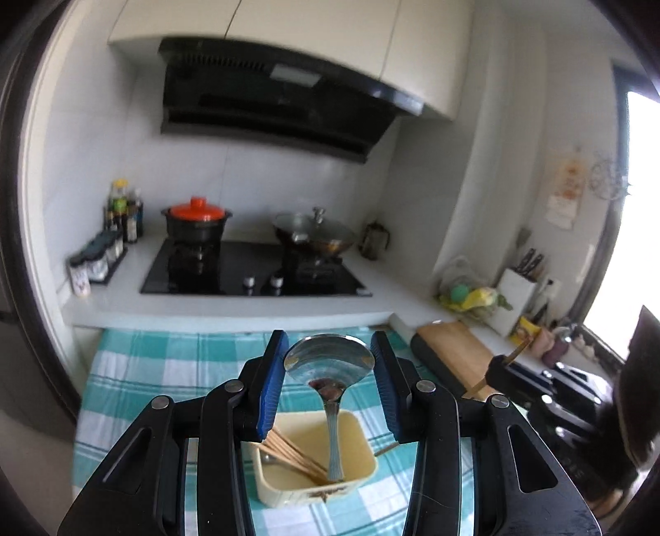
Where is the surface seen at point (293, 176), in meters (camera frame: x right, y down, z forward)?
(-0.154, -0.426, 1.058)

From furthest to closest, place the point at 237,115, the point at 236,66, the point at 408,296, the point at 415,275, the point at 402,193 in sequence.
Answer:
the point at 402,193 > the point at 415,275 > the point at 408,296 > the point at 237,115 > the point at 236,66

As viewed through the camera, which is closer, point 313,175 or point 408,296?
point 408,296

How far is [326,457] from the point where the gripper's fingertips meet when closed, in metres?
0.34

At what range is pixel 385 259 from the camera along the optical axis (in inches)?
47.90

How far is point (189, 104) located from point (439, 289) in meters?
1.17

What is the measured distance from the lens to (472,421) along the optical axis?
0.06 meters

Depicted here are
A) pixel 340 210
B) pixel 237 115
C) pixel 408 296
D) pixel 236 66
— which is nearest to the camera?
pixel 236 66

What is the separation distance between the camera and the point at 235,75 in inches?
23.78

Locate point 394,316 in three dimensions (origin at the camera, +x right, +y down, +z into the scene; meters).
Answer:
(0.218, 0.142, 0.810)

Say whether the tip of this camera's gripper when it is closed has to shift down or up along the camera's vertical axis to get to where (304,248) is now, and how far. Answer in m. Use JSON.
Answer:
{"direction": "up", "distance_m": 0.117}

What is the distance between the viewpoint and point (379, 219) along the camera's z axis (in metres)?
1.26

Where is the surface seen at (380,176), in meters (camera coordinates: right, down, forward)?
(0.266, -0.493, 1.212)

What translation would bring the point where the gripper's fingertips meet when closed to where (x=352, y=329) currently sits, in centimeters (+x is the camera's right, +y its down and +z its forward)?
(7.4, 13.7, 63.2)

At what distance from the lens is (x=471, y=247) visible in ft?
3.15

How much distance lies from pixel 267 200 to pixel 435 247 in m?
0.73

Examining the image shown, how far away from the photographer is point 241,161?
3.096 feet

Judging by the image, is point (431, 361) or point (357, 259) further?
point (357, 259)

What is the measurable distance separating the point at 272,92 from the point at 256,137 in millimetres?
198

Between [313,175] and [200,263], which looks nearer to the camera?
[200,263]

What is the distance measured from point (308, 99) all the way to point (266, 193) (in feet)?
1.47

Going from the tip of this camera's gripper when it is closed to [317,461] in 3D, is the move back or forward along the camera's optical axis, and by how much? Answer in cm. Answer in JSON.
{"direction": "forward", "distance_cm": 19.4}

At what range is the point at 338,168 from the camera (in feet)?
3.67

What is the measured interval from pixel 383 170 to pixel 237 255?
81.9cm

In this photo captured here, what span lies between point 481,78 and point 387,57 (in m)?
0.41

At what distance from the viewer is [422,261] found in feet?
3.29

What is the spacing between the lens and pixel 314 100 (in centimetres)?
76.4
